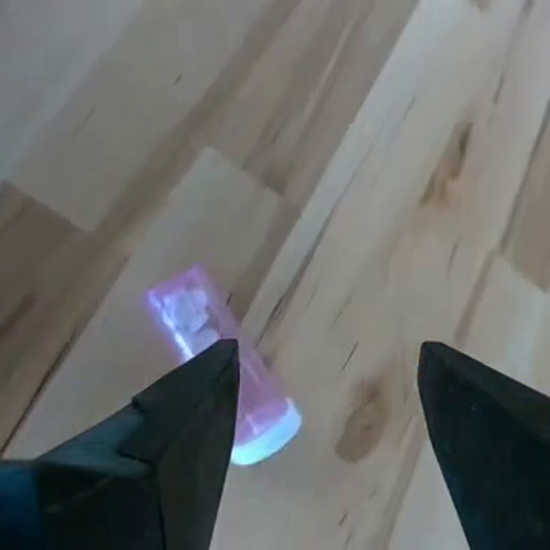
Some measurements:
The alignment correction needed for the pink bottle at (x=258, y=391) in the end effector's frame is two centimetres left and four centimetres down.
